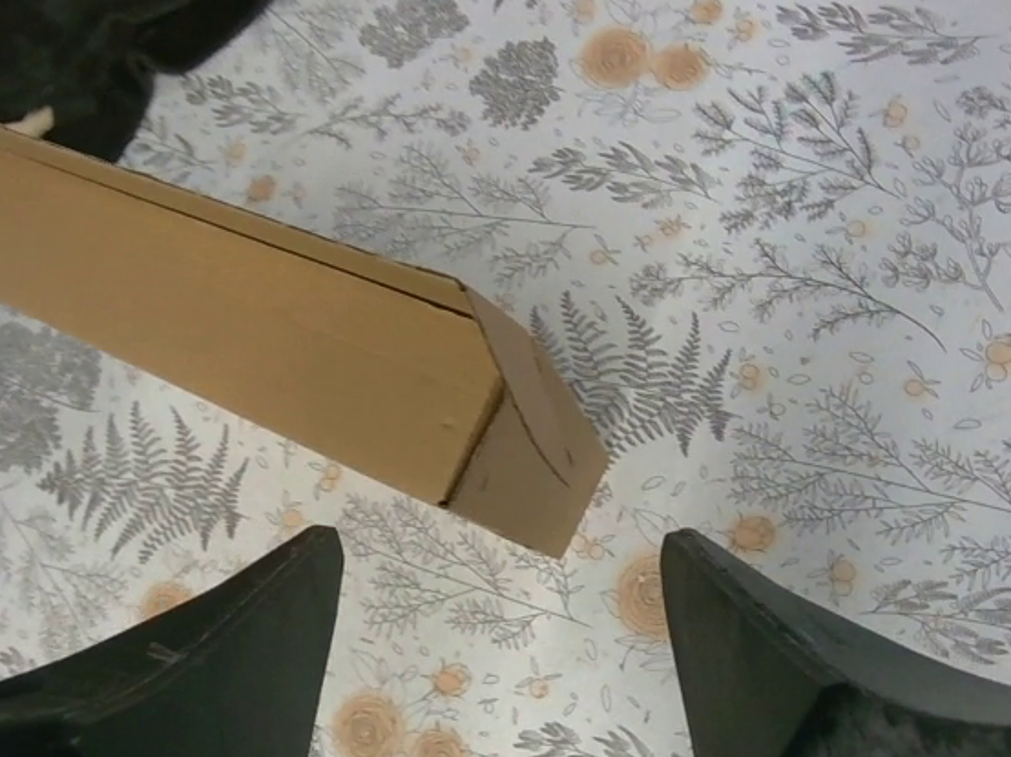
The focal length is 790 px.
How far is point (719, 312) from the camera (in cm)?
42.0
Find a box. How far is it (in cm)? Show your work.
Location: (343, 345)
Endpoints: (166, 380), (245, 212)
Size in pixels = √((245 - 166)² + (380 - 212)²) = 186 px
True size ≈ 6.7 cm
Depth = focal length · true size / size in pixels = 790 · 6.7 / 186 = 28.5 cm
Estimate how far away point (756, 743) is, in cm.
9.4
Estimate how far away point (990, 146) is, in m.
0.400
